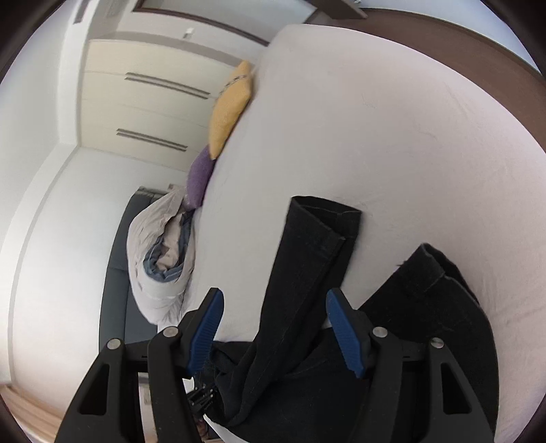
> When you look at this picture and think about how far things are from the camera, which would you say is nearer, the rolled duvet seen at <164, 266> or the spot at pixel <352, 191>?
spot at pixel <352, 191>
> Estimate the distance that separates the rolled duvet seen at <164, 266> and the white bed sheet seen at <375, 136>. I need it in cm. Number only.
88.9
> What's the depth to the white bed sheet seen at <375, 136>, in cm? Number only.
16.9
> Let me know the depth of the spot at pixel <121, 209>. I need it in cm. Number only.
174.5
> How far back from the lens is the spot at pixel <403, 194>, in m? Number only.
0.138
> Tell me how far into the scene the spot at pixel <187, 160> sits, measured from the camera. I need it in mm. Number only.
2279
